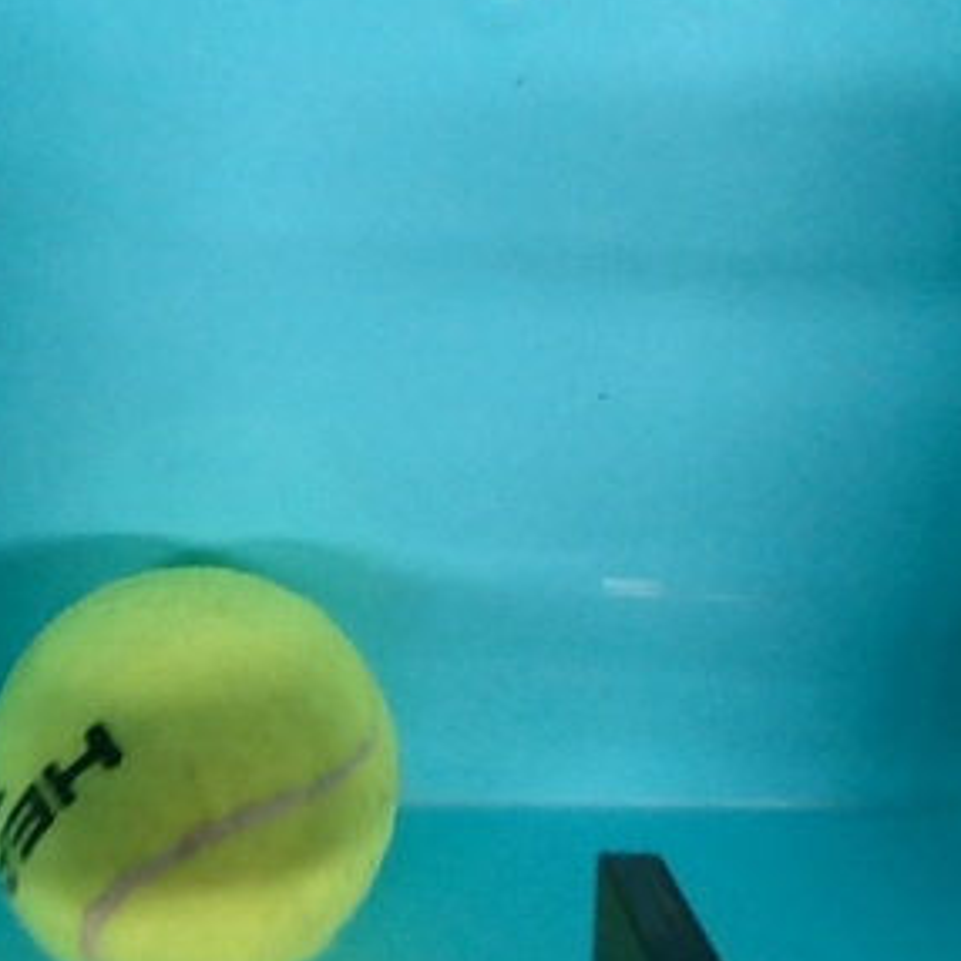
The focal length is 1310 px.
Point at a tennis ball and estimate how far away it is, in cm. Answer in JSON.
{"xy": [193, 784], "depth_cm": 18.6}
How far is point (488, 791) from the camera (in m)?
0.251
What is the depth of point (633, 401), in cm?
21.8
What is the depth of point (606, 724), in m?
0.243
